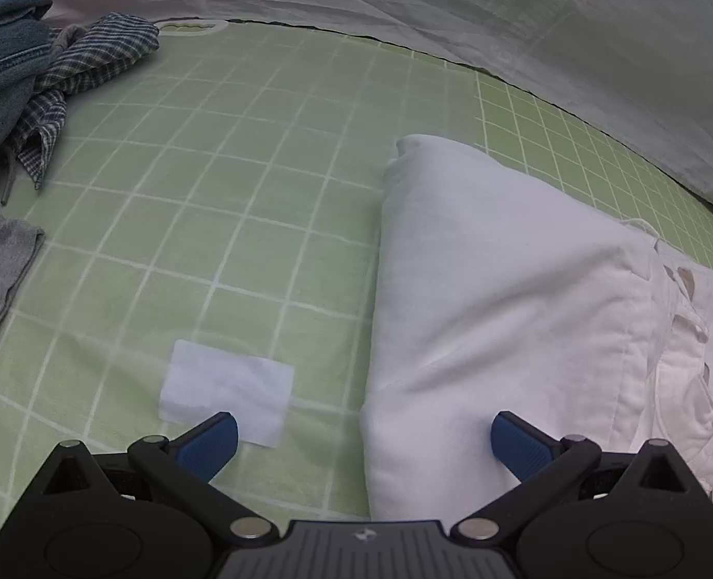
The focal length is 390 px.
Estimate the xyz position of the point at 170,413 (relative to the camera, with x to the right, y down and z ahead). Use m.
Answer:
(-0.081, 0.052, 0.147)

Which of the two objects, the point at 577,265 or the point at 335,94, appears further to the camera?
the point at 335,94

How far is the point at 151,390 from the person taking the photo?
0.493ft

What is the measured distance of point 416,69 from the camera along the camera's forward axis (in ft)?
1.13

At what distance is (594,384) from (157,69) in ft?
1.31

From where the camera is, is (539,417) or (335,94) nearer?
(539,417)

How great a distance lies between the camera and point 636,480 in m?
0.06

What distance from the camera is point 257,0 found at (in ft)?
1.13

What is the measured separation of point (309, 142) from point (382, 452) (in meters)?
0.20

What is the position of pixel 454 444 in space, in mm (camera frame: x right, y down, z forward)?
(36, 56, 129)

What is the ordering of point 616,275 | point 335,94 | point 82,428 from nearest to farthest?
1. point 82,428
2. point 616,275
3. point 335,94

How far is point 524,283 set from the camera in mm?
149

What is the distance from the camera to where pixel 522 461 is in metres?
0.10

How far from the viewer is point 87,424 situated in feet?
0.44

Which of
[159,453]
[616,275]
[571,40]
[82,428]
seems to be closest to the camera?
[159,453]

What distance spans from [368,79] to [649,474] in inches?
13.58

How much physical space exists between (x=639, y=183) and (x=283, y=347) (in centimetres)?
43.8

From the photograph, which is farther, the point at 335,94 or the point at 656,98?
the point at 656,98

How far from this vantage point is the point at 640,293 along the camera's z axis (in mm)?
152

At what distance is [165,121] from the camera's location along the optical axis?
24.0 centimetres

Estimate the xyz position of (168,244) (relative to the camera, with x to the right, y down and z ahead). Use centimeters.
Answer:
(-10.1, -2.6, 19.0)

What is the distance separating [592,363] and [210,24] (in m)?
0.47

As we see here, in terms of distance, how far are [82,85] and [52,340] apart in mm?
245
